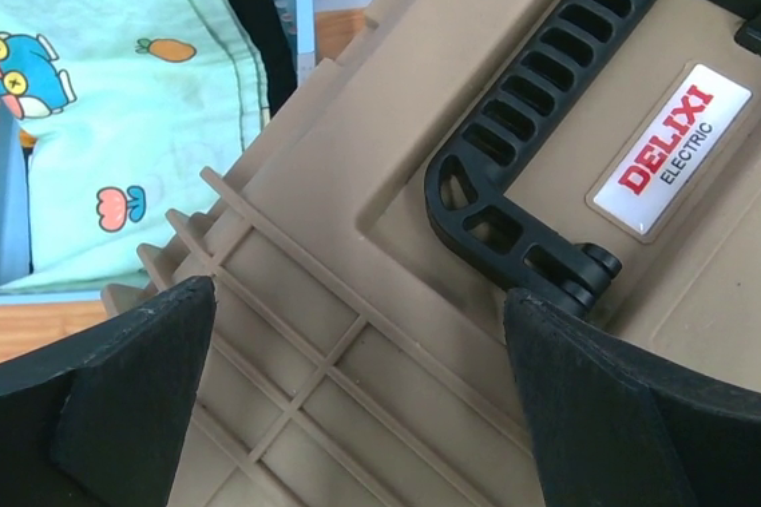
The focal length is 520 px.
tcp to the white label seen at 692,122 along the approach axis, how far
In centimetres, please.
About 5.6 centimetres.

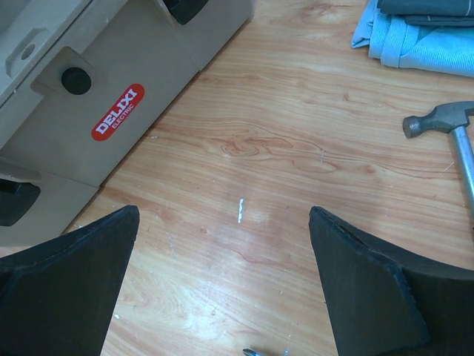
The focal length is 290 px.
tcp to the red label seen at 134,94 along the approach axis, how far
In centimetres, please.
About 19.3 centimetres.

